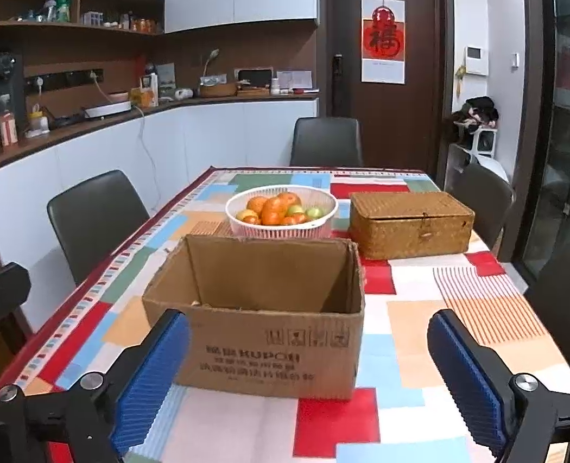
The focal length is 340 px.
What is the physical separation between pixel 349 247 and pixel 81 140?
121.8 centimetres

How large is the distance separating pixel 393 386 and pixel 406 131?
233.8 centimetres

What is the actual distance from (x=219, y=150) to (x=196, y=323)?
194.3cm

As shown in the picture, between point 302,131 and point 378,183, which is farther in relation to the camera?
point 302,131

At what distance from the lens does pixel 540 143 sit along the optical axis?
1.453 metres

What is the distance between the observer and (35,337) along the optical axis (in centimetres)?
43.9

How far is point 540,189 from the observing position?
1.527 meters

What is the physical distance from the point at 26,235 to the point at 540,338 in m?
1.376

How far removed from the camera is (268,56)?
81.58 inches

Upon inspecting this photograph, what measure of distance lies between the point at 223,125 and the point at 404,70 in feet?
4.503

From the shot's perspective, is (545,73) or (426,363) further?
(545,73)

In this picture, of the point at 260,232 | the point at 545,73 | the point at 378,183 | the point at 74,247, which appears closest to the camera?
the point at 260,232

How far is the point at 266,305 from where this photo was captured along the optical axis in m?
0.482

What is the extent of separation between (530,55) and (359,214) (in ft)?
5.370

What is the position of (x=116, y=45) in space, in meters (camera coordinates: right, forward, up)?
(-1.125, 1.743, 1.187)

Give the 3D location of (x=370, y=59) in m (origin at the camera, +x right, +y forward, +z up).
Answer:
(0.611, 2.162, 1.253)

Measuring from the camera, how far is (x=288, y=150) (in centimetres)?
206.4

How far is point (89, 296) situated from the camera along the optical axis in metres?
0.554

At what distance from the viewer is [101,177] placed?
973 mm

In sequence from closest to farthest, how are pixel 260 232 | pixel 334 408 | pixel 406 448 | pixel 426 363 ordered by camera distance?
1. pixel 406 448
2. pixel 334 408
3. pixel 426 363
4. pixel 260 232

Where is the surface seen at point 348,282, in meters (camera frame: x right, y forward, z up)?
(0.083, 0.434, -0.068)

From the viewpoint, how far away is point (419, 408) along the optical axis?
1.110 feet

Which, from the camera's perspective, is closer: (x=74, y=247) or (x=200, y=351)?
(x=200, y=351)
